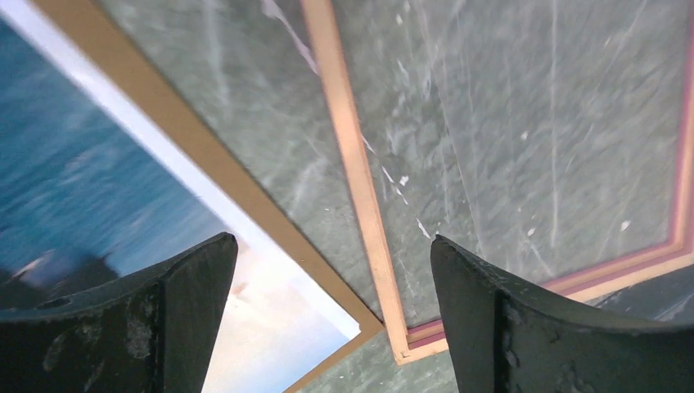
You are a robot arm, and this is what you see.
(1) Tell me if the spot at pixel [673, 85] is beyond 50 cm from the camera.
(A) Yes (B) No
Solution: B
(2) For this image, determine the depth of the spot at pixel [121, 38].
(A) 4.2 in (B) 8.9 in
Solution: B
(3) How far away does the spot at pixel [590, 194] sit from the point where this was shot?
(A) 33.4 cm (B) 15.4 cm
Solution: A
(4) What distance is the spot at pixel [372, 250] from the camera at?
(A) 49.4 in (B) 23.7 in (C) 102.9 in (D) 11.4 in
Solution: D
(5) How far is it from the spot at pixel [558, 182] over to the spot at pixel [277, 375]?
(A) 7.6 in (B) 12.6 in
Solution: B
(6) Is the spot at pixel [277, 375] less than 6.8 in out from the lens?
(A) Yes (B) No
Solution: B
